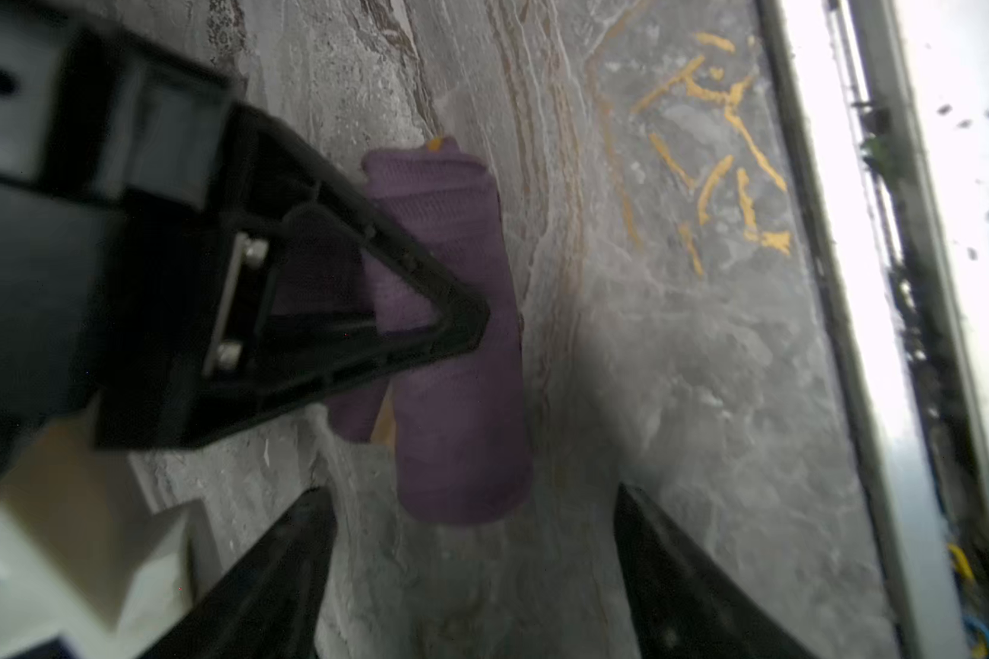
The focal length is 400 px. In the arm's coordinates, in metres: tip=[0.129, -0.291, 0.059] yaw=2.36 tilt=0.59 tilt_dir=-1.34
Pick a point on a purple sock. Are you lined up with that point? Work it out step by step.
Purple sock: at (462, 422)
Where the gripper would land: (542, 423)
Gap right in the picture ≈ -0.016 m
Gap up in the picture ≈ 0.009 m
Picture right, in the arm's axes = (cos(yaw), sin(yaw)) = (cos(2.36), sin(2.36)) = (-0.710, 0.704)
Picture up, in the arm's axes = (-sin(yaw), cos(yaw)) = (-0.704, -0.710)
Move = gap right × picture right + gap up × picture up = -0.016 × (-0.710, 0.704) + 0.009 × (-0.704, -0.710) = (0.005, -0.018) m
Target = tip + move = (0.129, -0.291) + (0.005, -0.018) = (0.134, -0.309) m
Length of the move = √(0.005² + (-0.018)²) = 0.019 m
Lined up (within 0.02 m)? 0.019 < 0.02, so yes
